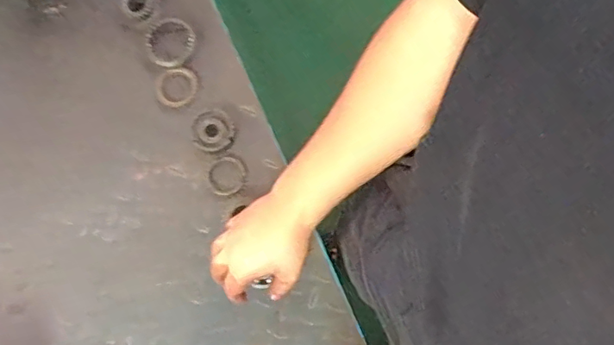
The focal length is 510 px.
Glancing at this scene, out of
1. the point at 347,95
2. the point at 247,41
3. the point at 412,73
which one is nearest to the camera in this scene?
the point at 412,73

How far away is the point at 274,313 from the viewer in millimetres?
617

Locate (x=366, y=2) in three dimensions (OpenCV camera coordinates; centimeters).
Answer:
(7.0, -20.2, 60.1)

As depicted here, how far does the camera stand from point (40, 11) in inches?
28.86

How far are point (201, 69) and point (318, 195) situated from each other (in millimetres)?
309

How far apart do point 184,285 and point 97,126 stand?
0.253 m

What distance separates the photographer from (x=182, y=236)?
0.644 m

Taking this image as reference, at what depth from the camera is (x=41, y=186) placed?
670mm

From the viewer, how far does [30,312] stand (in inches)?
24.57

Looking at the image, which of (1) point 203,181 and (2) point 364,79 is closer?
(2) point 364,79

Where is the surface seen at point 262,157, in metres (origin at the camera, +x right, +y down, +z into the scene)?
(-0.058, -0.020, 0.666)

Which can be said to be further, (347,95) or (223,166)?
(223,166)

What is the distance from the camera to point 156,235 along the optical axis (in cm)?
64.5

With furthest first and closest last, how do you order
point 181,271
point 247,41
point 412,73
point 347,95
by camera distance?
1. point 181,271
2. point 247,41
3. point 347,95
4. point 412,73

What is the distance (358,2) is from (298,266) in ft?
1.035

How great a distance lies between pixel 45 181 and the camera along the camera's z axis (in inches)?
26.50

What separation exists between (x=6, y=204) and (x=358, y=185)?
1.593 feet

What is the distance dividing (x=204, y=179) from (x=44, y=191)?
217mm

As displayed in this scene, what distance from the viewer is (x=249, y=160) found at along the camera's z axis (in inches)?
26.05

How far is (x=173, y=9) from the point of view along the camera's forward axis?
718 mm

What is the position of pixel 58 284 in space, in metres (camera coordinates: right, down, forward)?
(-0.313, 0.140, 0.636)

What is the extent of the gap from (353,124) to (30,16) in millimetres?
583

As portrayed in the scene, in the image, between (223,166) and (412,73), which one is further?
(223,166)
